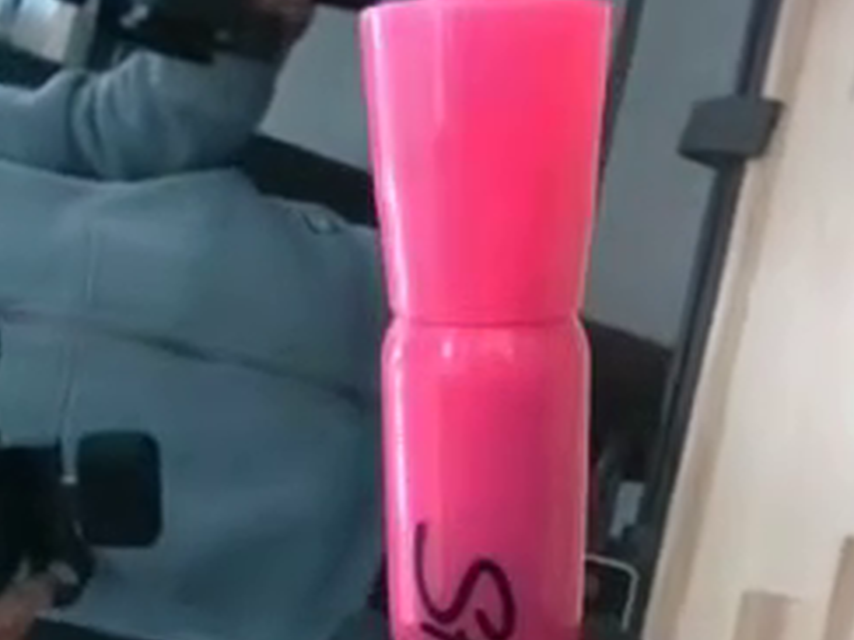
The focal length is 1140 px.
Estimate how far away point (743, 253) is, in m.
0.48
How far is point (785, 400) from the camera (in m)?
0.44
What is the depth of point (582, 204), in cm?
8.9
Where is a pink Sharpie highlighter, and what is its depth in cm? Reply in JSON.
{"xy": [488, 54], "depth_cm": 8.3}
